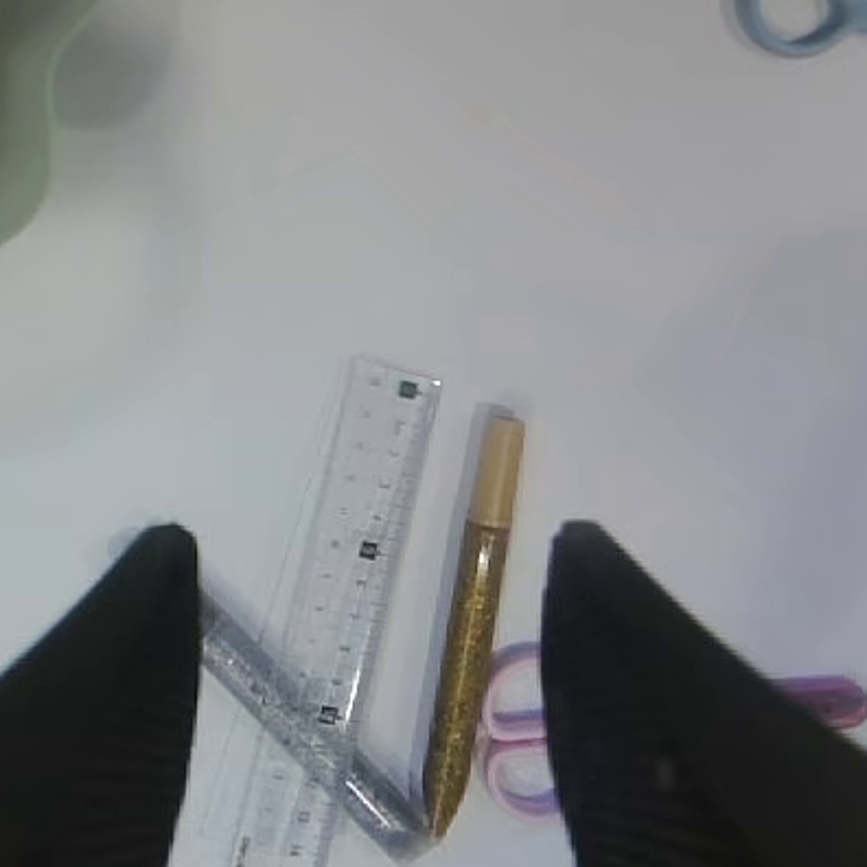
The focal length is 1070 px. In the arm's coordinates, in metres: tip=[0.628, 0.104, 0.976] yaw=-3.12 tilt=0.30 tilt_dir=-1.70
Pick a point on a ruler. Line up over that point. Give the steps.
Ruler: at (375, 465)
Going straight down, the gripper lands at: (334, 367)
Offset right in the picture ~ 0.013 m
Offset up in the picture ~ -0.030 m
Picture right, in the arm's axes = (cos(yaw), sin(yaw)) = (cos(-3.12), sin(-3.12)) = (-1.000, -0.022)
Picture up, in the arm's axes = (-sin(yaw), cos(yaw)) = (0.022, -1.000)
Move = offset right * picture right + offset up * picture up = 0.013 * (-1.000, -0.022) + (-0.030) * (0.022, -1.000) = (-0.014, 0.030) m
Target = tip + move = (0.628, 0.104) + (-0.014, 0.030) = (0.614, 0.134) m
Distance to move = sqrt((-0.014)**2 + 0.030**2) = 0.033 m
Lined up already (within 0.02 m)? 0.033 >= 0.02, so no
